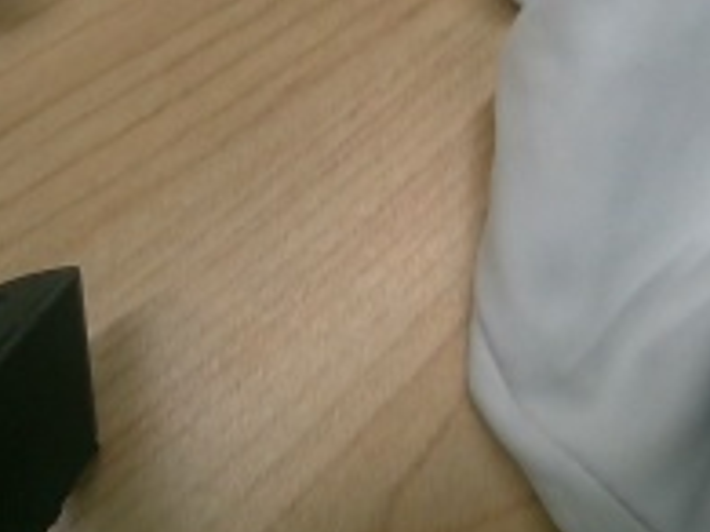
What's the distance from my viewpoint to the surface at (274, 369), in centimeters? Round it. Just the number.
10
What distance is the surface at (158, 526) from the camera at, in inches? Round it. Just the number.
4
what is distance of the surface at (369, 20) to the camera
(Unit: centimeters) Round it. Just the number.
12
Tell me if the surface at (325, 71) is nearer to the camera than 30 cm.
yes
